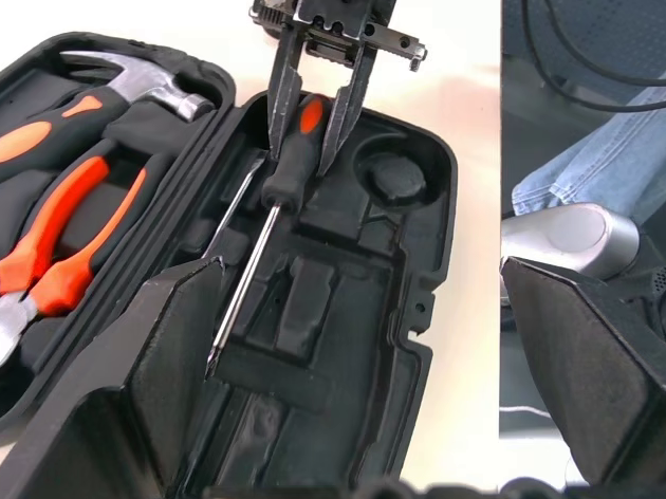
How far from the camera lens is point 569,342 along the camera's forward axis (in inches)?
2.97

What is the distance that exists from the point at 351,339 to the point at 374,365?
0.016 m

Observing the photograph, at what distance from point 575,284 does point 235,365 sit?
15.1cm

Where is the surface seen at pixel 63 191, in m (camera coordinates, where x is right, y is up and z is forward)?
(-0.138, 0.030, 0.212)

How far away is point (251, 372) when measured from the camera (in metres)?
0.190

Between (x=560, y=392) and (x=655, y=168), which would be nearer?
(x=560, y=392)

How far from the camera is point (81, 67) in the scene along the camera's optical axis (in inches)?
10.79

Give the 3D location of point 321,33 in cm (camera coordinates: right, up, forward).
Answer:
(-0.6, 11.1, 21.3)

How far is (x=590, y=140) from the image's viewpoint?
0.774 m

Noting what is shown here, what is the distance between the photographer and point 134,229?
0.203m

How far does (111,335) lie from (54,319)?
145 mm

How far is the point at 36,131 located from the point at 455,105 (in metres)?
0.276

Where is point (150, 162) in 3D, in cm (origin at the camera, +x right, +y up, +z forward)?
(-10.1, 4.8, 22.9)

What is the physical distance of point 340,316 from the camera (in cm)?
21.1

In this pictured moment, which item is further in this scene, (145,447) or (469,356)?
(469,356)

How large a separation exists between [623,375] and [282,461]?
15.1 cm

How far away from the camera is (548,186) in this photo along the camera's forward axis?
84.1 centimetres

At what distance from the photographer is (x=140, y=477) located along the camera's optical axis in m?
0.065

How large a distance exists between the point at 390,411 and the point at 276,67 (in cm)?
18.1

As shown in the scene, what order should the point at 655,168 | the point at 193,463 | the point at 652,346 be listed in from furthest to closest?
1. the point at 655,168
2. the point at 193,463
3. the point at 652,346

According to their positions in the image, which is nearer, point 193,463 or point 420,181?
point 193,463

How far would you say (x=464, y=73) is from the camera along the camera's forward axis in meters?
0.341

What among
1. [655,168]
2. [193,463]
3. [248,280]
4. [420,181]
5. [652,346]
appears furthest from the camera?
[655,168]
